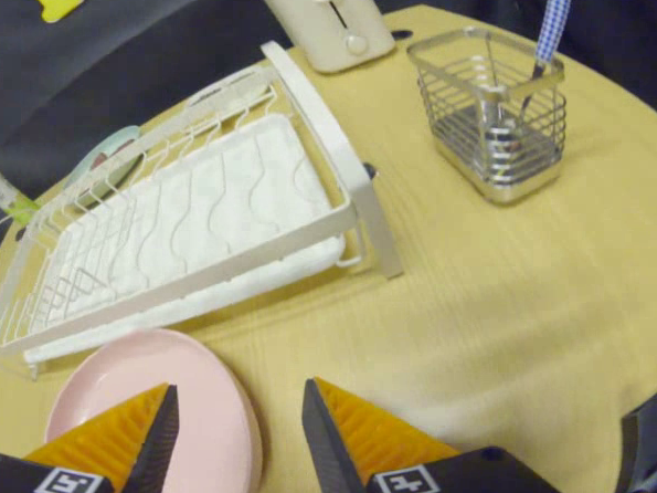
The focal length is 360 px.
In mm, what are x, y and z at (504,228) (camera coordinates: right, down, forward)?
(126, -14, 228)

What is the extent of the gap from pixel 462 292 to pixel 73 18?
2.801 ft

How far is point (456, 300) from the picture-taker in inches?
8.36

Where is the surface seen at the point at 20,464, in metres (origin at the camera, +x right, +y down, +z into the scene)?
(-0.073, 0.067, 0.047)

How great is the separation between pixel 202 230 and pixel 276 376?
0.169 metres

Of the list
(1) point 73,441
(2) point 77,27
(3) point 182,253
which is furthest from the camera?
(2) point 77,27

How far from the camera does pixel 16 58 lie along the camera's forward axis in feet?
1.436

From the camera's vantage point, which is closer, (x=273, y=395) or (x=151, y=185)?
(x=273, y=395)

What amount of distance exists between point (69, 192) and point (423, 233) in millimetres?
413

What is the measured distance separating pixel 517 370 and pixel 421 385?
0.059 meters

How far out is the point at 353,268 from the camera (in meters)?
0.253

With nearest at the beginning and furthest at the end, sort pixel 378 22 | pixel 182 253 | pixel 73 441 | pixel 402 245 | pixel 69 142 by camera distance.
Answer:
1. pixel 73 441
2. pixel 402 245
3. pixel 182 253
4. pixel 378 22
5. pixel 69 142

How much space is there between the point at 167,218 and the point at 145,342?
17.0 cm

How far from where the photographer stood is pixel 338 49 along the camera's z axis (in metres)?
0.395

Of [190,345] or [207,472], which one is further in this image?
[190,345]

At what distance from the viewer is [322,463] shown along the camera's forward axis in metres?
0.100

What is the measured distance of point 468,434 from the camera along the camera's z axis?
15.7cm

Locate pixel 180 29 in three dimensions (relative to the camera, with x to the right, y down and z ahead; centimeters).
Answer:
(-26.8, -52.0, 55.3)

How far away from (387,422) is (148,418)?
86 millimetres

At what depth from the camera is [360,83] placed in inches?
16.23

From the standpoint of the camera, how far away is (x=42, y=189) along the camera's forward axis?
72.2cm

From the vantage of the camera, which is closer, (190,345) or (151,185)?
(190,345)

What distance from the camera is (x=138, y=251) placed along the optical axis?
33.2 cm
